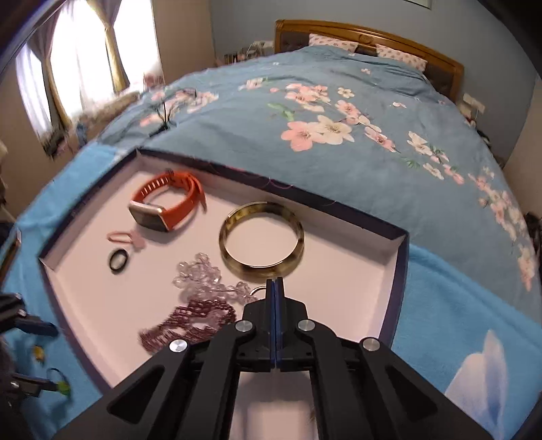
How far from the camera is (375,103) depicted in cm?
56.3

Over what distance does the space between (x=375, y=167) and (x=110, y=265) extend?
38.8cm

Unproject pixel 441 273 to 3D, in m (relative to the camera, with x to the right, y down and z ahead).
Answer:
(0.136, 0.032, 0.124)

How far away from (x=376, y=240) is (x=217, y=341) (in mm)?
121

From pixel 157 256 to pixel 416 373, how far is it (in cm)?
17.6

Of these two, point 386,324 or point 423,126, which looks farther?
point 423,126

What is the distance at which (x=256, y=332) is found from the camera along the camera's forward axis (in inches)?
3.08

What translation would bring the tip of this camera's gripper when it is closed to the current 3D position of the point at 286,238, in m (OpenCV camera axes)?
(0.009, -0.033, 0.025)

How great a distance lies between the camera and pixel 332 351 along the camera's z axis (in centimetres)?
6.2

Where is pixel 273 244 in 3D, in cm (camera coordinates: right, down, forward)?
(0.1, 0.7, 15.1)

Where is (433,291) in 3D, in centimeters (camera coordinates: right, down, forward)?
(12.2, 4.3, 11.9)

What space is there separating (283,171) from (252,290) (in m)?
0.229

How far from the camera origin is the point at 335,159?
315 mm

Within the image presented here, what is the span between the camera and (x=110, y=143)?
52.1 centimetres

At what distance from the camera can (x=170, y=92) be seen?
734mm

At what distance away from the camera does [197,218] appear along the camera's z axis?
168 mm

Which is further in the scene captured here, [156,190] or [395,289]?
[156,190]

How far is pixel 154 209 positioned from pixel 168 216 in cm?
1.4

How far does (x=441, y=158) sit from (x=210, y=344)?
0.661m

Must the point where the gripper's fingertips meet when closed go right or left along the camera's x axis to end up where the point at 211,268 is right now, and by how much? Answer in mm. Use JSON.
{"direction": "left", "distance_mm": 43}

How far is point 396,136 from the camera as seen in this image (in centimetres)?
44.8

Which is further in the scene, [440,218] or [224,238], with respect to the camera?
[440,218]

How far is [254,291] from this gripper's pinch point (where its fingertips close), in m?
0.013

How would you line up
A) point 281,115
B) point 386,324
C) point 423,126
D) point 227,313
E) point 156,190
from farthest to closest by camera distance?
point 423,126
point 281,115
point 156,190
point 227,313
point 386,324

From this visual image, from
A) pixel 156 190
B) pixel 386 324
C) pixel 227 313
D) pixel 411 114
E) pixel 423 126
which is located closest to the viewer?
pixel 386 324

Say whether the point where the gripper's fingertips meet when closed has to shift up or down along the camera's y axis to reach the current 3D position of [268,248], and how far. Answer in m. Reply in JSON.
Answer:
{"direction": "up", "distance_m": 0.026}

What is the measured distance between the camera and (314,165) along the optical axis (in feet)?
1.019
